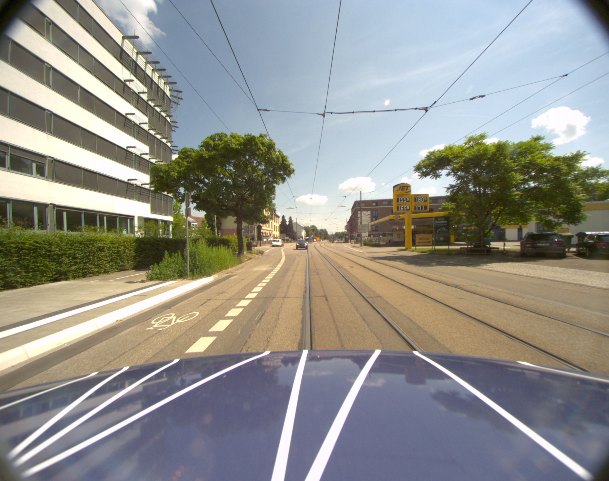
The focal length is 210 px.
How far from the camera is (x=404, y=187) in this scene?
83.4 feet

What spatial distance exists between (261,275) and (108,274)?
7.03 metres

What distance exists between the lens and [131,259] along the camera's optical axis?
10969mm

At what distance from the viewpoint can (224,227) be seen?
64.8 meters

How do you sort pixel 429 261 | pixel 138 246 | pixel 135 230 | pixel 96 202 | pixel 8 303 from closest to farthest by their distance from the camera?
pixel 8 303
pixel 138 246
pixel 429 261
pixel 96 202
pixel 135 230

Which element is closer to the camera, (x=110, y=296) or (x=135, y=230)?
(x=110, y=296)

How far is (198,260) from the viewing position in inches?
352

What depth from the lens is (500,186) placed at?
49.3 ft

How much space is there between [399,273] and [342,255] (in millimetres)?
10730

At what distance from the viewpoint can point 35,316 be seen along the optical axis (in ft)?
15.6

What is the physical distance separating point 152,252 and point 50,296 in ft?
20.6

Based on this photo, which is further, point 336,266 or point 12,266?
point 336,266

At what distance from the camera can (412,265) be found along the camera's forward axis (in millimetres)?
12381

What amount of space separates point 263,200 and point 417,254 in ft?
47.6

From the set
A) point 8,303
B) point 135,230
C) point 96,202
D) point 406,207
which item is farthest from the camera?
point 406,207

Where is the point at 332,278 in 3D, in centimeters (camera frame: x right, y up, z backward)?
(115, -156, -877)

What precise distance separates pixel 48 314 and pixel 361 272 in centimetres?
1002

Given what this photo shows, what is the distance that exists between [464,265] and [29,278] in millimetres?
18527

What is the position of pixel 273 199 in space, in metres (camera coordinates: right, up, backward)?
(-2.84, 3.69, -19.64)

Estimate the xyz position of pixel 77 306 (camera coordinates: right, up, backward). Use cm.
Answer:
(-571, -166, -540)

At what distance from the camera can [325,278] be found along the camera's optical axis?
342 inches

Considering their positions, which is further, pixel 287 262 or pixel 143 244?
pixel 287 262

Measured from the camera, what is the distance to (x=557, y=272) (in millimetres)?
8942
